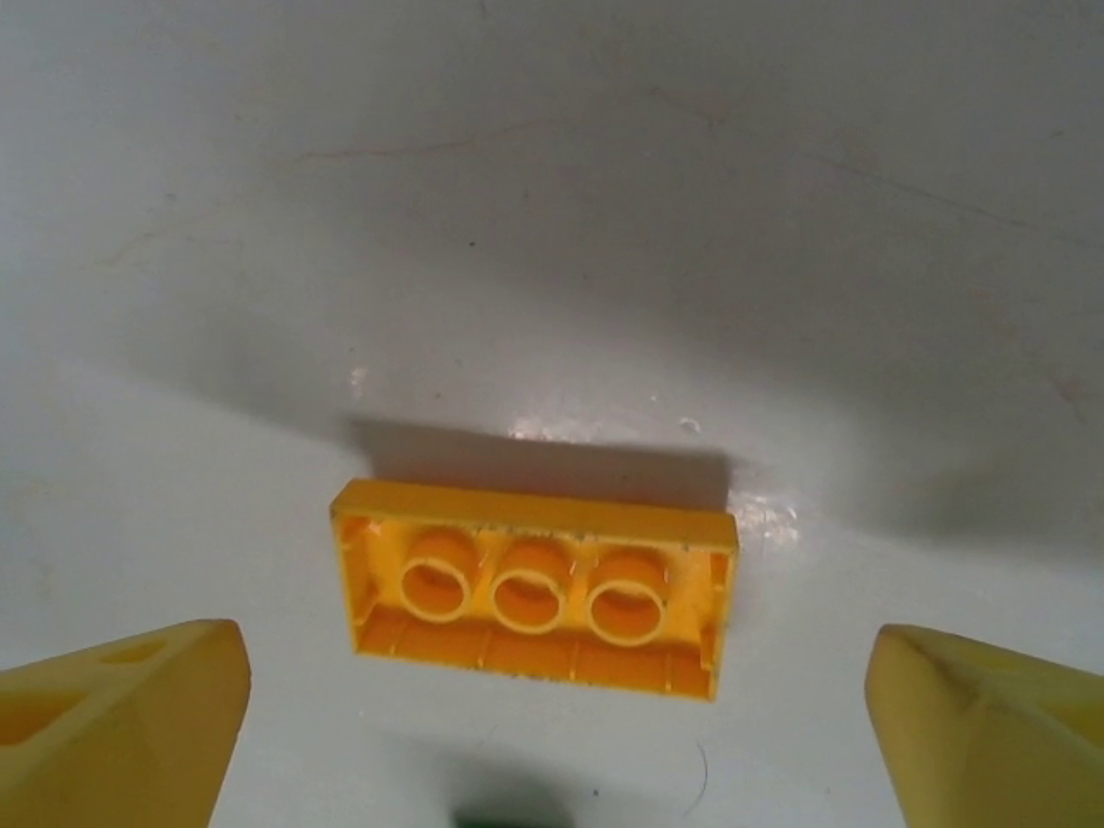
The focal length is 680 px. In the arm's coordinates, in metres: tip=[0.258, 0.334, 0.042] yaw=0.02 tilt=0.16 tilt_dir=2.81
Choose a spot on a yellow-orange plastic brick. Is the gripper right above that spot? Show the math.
Yellow-orange plastic brick: at (520, 585)
Where the gripper would land: (576, 574)
Offset right in the picture ~ -0.010 m
Offset up in the picture ~ -0.006 m
Picture right, in the arm's axes = (cos(yaw), sin(yaw)) = (cos(0.02), sin(0.02)) = (1.000, 0.020)
Picture up, in the arm's axes = (-sin(yaw), cos(yaw)) = (-0.020, 1.000)
Move = offset right * picture right + offset up * picture up = -0.010 * (1.000, 0.020) + (-0.006) * (-0.020, 1.000) = (-0.010, -0.006) m
New position = tip + move = (0.258, 0.334) + (-0.010, -0.006) = (0.248, 0.328) m
Length of the move = sqrt((-0.010)**2 + (-0.006)**2) = 0.012 m
Lined up (within 0.02 m)? 0.012 < 0.02, so yes
